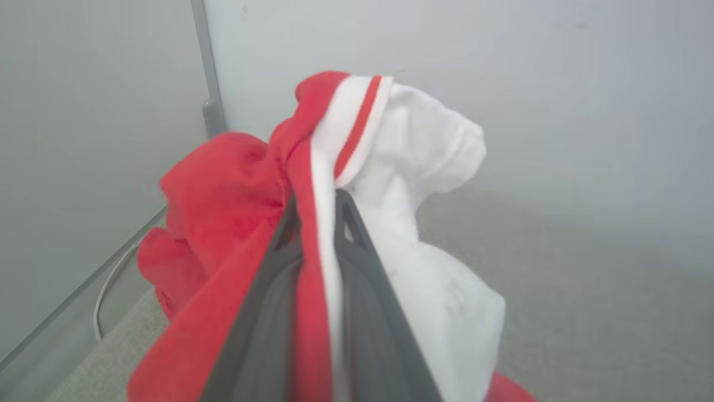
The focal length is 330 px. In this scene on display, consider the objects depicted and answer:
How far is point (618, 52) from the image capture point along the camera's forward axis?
40.1cm

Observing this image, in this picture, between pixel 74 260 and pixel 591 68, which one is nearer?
pixel 591 68

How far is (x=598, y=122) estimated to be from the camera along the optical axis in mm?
458

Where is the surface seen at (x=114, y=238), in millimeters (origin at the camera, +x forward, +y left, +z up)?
(598, 465, -74)

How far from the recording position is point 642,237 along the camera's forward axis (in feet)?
1.757

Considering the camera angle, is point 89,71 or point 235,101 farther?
point 235,101

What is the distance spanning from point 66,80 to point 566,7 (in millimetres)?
667

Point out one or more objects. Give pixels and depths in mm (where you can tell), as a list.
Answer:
- garment (219, 195)
- metal strip (203, 46): 629 mm

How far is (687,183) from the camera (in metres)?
0.460

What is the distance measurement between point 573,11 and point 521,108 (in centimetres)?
13.6

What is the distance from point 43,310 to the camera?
1.666 ft

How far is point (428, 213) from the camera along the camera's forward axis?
0.385 meters

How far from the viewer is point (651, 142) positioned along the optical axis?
44.7 centimetres

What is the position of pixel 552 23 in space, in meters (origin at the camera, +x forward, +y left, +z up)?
(0.409, -0.245, 0.223)

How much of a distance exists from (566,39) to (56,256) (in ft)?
2.666

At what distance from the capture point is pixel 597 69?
0.420 meters

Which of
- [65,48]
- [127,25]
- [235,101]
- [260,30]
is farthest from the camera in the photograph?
[235,101]

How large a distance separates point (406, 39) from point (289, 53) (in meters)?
0.226
